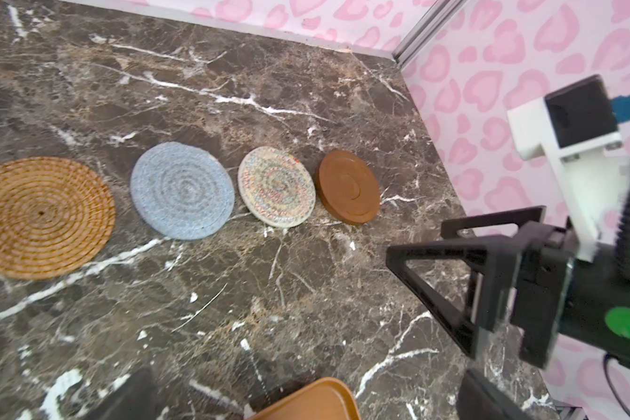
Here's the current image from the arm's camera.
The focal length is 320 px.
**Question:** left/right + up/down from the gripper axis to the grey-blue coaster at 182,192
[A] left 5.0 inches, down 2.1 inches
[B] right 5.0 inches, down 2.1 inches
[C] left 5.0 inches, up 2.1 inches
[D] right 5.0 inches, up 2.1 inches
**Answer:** A

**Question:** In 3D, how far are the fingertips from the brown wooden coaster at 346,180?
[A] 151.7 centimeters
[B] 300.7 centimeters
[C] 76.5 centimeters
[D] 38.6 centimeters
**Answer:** D

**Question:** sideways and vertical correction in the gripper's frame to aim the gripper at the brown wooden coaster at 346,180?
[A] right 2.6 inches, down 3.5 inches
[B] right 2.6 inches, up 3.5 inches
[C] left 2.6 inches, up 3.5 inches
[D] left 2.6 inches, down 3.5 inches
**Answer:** A

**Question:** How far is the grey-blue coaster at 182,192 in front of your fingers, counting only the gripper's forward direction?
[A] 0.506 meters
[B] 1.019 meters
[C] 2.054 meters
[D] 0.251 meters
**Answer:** D

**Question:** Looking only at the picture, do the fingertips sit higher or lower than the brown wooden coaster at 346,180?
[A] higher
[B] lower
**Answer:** B

